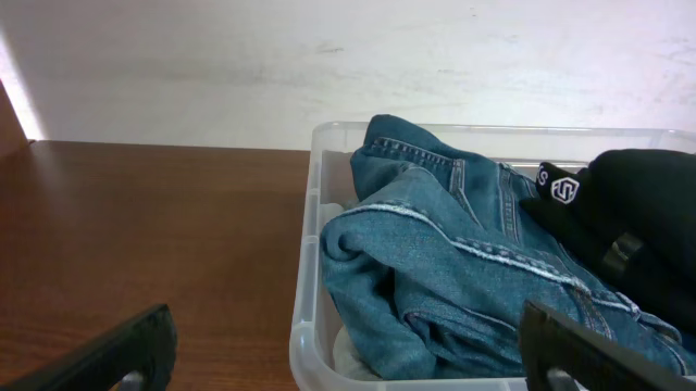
The spot at 17,43 has a depth from the camera of 21.1 inches.
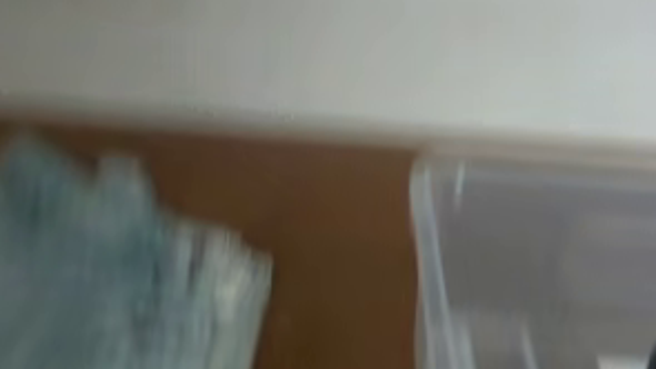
The spot at 494,118 has a depth from the camera of 26.6 inches.
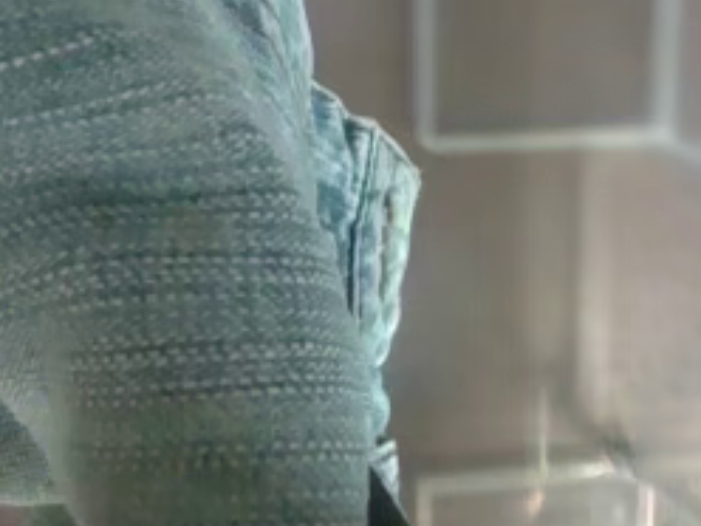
The spot at 120,301 has a depth from the camera of 2.9 inches.
